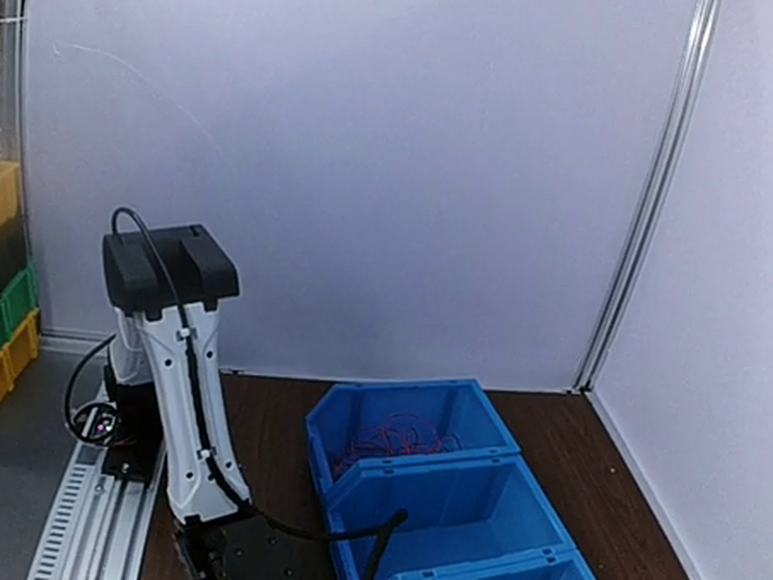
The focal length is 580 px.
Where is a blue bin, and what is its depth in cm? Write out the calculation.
Location: (437, 420)
Edge pixels: (309, 447), (490, 404)
Size in pixels = √((490 - 309)² + (447 - 404)²) = 186 px
Actual size ≈ 24.4 cm
Depth = focal length · actual size / size in pixels = 580 · 24.4 / 186 = 76.1 cm
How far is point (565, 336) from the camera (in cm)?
104.3
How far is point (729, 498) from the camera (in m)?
0.675
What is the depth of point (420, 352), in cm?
100.9
